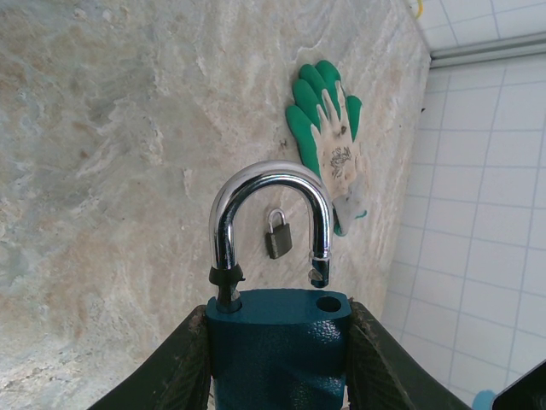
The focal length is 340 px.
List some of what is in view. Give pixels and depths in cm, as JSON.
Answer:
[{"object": "blue padlock", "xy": [277, 354], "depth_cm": 8.2}, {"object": "small grey padlock", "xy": [277, 234], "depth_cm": 34.8}]

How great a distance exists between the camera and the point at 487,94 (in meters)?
0.662

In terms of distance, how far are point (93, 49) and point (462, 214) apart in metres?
0.669

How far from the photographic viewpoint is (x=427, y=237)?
26.94 inches

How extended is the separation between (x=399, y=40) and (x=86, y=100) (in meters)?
0.512

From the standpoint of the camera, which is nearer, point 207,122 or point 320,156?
point 207,122

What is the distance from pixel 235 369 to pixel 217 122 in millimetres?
249

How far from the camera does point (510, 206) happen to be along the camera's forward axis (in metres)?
0.606

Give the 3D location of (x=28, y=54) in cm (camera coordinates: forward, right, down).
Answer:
(18.2, -13.4, -8.4)

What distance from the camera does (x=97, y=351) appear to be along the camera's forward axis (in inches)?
9.07

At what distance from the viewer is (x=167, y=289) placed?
10.55 inches

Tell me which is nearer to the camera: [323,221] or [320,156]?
[323,221]

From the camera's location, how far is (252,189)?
2.97 inches

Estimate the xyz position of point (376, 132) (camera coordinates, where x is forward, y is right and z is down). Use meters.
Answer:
(0.518, 0.162, -0.114)

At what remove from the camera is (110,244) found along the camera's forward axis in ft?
0.750

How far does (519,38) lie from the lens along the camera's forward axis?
0.618 meters

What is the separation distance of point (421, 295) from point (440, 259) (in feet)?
0.272

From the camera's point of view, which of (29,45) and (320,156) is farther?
(320,156)
